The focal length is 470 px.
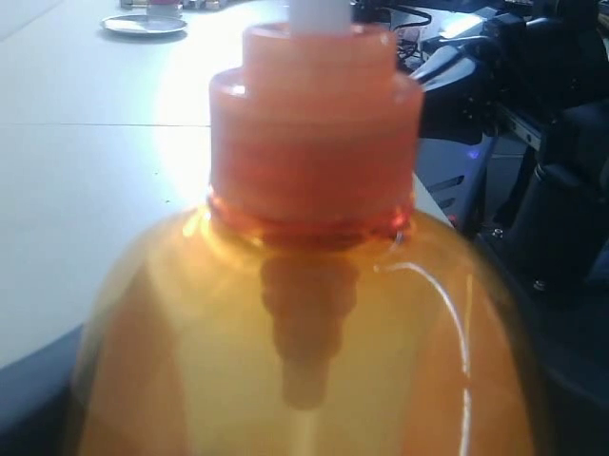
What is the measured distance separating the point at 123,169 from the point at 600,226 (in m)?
0.471

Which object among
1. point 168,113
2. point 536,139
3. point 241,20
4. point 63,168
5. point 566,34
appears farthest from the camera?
point 241,20

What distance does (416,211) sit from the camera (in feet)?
1.628

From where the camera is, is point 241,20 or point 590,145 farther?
point 241,20

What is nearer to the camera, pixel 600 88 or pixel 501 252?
pixel 600 88

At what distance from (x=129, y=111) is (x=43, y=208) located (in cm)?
25.7

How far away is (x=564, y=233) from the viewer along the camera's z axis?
35.4 centimetres

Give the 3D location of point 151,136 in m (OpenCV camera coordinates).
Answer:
(-0.200, -0.093, 0.622)

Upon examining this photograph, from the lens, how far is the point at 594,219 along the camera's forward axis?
1.109 feet

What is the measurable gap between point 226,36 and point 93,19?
325mm

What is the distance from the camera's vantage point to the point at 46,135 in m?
0.598

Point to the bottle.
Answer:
(304, 333)

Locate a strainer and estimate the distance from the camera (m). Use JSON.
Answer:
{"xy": [145, 25], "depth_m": 1.078}

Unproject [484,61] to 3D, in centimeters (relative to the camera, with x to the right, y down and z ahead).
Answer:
(10.8, -8.6, 28.0)

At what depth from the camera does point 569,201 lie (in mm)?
342

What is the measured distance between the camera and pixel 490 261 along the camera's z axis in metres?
0.417

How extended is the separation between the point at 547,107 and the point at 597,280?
187 mm

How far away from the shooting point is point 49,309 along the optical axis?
359 mm

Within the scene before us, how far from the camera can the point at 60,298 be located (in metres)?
0.370
